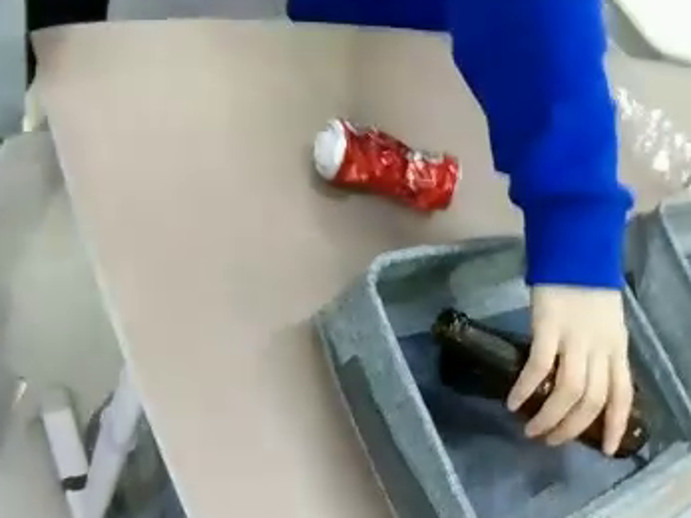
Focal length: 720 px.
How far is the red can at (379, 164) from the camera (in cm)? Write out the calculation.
Real span ~ 13.2 cm
Edge pixels: (313, 145), (456, 187)
Span in the image = sqrt((456 - 313)**2 + (187 - 145)**2) = 149 px
Distance = focal length * real span / span in the image = 720 * 13.2 / 149 = 63.8 cm
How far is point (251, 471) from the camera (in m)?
0.463
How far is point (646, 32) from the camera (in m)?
1.218
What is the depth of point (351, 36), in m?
0.728
